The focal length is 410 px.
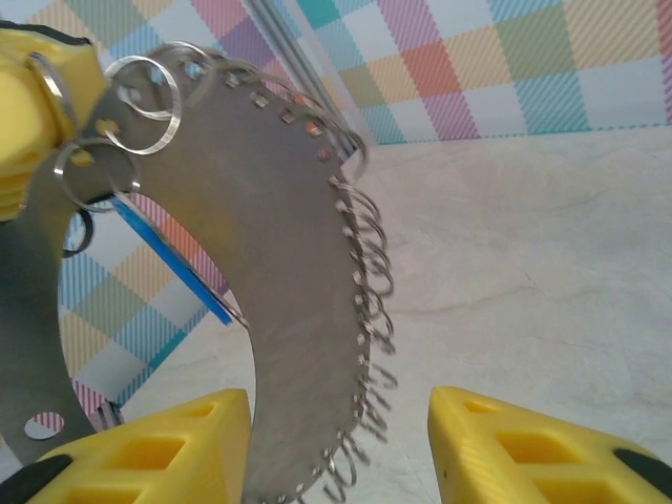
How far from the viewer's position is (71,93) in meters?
0.10

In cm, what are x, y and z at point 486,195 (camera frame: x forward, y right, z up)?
(57.4, 21.7, 8.0)

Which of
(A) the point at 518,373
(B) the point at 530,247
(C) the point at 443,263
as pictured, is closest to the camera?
(A) the point at 518,373

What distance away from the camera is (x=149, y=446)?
0.238ft

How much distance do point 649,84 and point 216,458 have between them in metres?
0.62

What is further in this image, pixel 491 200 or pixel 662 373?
pixel 491 200

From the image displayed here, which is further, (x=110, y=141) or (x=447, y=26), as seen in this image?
(x=447, y=26)

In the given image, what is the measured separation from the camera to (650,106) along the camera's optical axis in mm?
498

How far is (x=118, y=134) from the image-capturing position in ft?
0.32

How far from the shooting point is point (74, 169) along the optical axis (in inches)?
3.87

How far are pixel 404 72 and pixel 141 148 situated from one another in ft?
2.29

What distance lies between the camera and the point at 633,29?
1.488 feet

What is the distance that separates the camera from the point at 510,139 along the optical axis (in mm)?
635

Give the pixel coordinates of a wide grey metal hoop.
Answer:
(284,252)

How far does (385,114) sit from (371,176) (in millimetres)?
137

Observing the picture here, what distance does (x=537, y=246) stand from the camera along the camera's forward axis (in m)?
0.47

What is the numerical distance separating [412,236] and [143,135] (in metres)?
0.53

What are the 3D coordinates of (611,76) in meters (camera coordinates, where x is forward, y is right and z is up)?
(0.502, 0.345, 0.218)
